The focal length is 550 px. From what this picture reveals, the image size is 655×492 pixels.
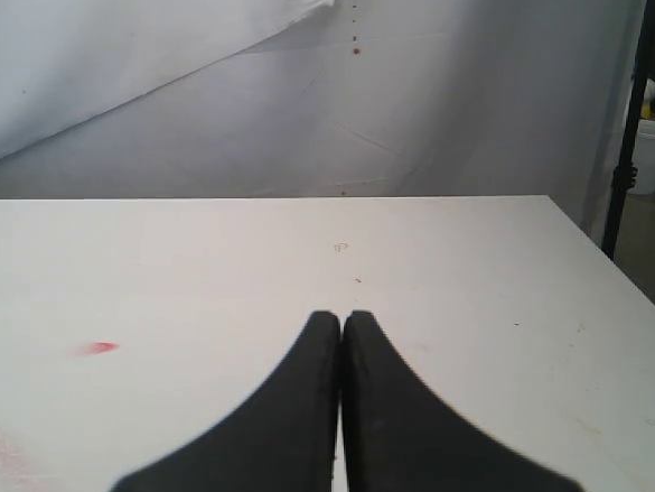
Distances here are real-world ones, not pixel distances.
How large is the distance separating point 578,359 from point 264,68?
67.9cm

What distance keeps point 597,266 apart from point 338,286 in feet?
0.886

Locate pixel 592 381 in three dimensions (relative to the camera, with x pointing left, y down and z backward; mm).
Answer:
(-198, 101, -417)

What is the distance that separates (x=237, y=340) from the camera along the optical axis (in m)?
0.451

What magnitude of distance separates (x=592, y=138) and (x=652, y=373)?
0.671 meters

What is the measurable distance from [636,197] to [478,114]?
2.054 m

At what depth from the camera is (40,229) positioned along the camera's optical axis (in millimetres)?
619

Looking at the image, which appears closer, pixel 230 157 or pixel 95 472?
pixel 95 472

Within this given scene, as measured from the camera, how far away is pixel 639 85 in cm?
87.8

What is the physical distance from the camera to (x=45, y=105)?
2.985 ft

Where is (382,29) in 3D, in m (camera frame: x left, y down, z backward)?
(-0.090, -0.355, -0.895)

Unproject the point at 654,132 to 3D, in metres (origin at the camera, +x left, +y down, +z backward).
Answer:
(-1.581, -0.548, -2.659)

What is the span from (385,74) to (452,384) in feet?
2.136

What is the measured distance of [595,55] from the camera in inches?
36.04

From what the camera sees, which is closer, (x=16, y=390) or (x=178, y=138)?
(x=16, y=390)

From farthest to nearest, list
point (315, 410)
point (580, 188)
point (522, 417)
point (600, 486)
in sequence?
1. point (580, 188)
2. point (522, 417)
3. point (600, 486)
4. point (315, 410)

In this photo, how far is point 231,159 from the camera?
98.1cm

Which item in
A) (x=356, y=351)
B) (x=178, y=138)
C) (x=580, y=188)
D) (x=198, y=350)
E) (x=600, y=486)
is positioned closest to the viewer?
(x=356, y=351)

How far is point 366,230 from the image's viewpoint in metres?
0.630

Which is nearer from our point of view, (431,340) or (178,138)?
(431,340)

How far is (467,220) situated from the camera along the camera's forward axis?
658 mm

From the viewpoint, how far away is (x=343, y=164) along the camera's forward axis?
0.999 meters

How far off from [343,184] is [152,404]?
2.242 ft
